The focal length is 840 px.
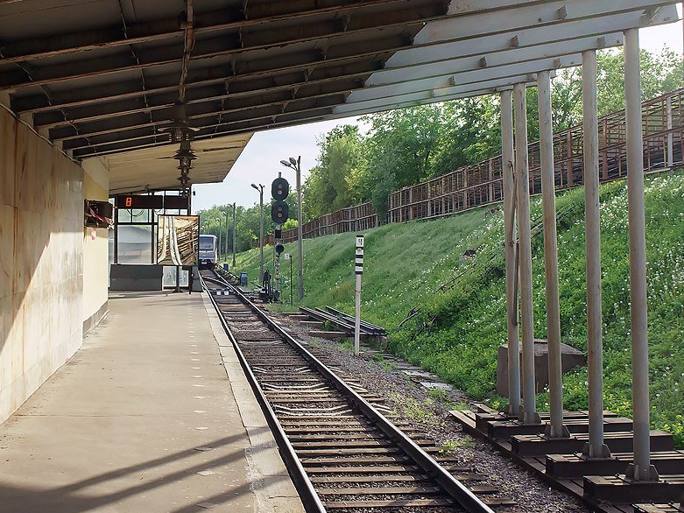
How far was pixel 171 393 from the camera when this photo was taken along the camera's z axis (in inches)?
442

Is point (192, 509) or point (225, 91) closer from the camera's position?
point (192, 509)

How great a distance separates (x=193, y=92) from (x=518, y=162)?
4.07m

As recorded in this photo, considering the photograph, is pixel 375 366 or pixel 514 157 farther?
pixel 375 366

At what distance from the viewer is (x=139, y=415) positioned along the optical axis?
972 centimetres

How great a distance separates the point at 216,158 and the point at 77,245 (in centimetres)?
489

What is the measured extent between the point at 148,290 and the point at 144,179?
33.2 ft

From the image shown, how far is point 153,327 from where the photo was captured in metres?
19.9

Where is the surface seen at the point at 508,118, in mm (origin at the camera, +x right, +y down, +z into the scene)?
(2009, -1677, 10318)

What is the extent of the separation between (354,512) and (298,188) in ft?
90.7

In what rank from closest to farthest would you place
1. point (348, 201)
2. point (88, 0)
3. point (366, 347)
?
point (88, 0) → point (366, 347) → point (348, 201)

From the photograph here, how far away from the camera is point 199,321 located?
21.9m

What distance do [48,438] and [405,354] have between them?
9.51m

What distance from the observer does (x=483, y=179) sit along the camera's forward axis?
31.1 metres

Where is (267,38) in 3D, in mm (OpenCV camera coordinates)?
(-707, -2065, 7867)

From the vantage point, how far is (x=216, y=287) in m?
39.9

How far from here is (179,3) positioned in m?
6.73

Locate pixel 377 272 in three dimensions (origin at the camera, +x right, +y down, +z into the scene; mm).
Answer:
(1206, 548, 28817)

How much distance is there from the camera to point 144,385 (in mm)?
11769

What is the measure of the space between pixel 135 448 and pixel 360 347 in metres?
10.5

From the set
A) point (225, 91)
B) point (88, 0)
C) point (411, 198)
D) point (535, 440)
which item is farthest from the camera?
point (411, 198)

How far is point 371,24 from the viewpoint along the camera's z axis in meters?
7.61

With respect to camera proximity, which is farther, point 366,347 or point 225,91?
point 366,347
